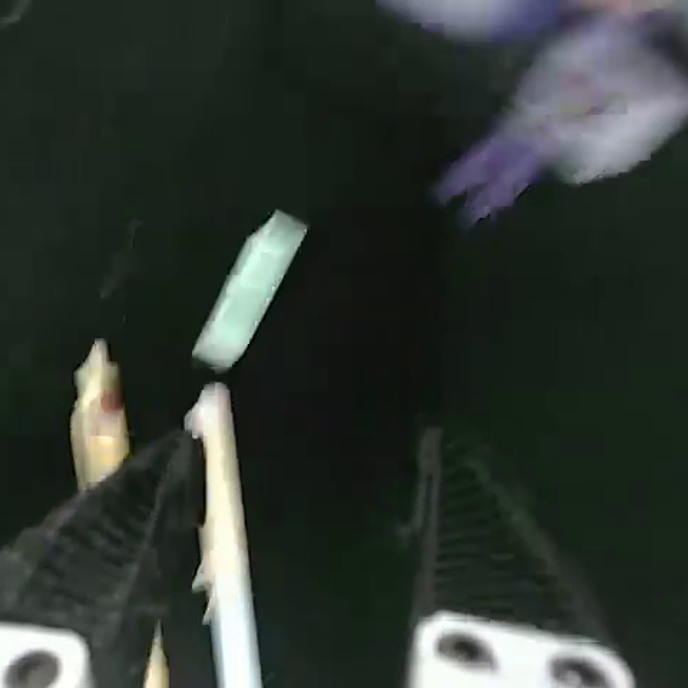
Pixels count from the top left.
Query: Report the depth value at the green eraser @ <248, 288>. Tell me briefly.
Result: Close to 25.9cm.
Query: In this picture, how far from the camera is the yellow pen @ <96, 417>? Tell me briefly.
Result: Maybe 23.9cm.
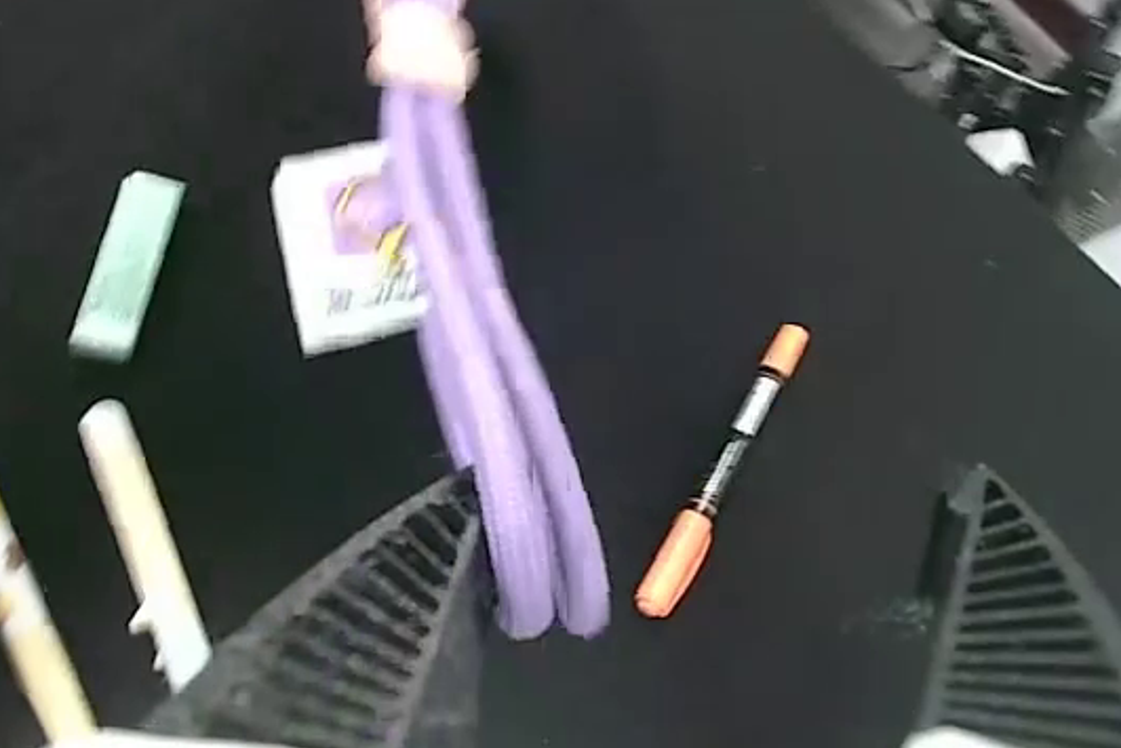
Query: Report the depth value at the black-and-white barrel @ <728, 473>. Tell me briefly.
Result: Close to 36.2cm.
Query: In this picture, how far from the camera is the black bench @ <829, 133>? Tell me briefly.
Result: Maybe 44.1cm.
